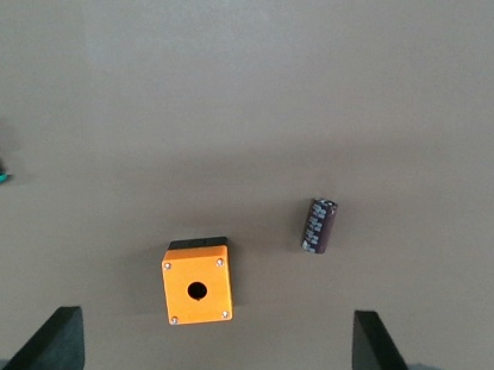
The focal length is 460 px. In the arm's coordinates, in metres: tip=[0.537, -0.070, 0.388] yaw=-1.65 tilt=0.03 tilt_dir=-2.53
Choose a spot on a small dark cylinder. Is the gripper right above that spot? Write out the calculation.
Small dark cylinder: at (318, 225)
Going straight down, the gripper lands at: (234, 159)
Gap right in the picture ≈ 0.097 m
Gap up in the picture ≈ -0.078 m
Picture right, in the arm's axes = (cos(yaw), sin(yaw)) = (cos(-1.65), sin(-1.65)) = (-0.079, -0.997)
Picture up, in the arm's axes = (-sin(yaw), cos(yaw)) = (0.997, -0.079)
Move = gap right * picture right + gap up * picture up = 0.097 * (-0.079, -0.997) + (-0.078) * (0.997, -0.079) = (-0.085, -0.091) m
Goal = tip + move = (0.537, -0.070) + (-0.085, -0.091) = (0.452, -0.161) m
Distance to move = sqrt((-0.085)^2 + (-0.091)^2) = 0.125 m
Lined up (within 0.02 m)? 0.125 >= 0.02, so no
